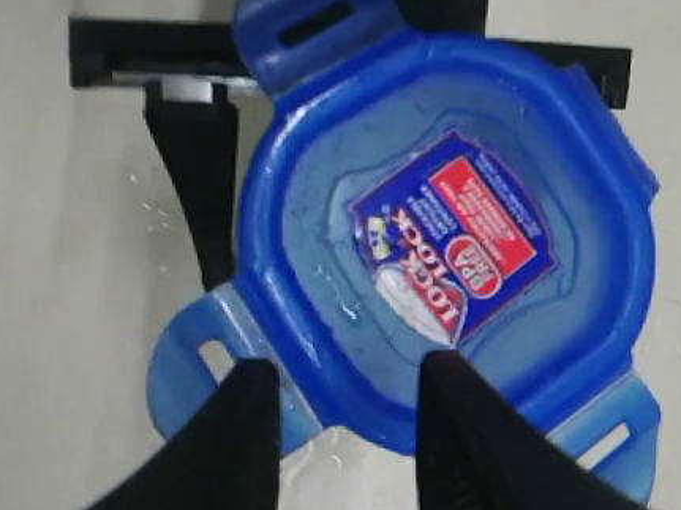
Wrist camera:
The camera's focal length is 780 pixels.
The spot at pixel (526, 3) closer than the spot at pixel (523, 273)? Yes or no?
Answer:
No.
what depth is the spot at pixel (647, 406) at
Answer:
18.1 cm.
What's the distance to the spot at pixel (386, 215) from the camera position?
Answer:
17.4 cm.
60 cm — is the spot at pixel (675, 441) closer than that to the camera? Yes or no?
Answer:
Yes.
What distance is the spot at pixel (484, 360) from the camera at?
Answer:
17.5 cm.
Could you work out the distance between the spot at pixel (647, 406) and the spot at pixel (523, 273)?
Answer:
4.1 cm.
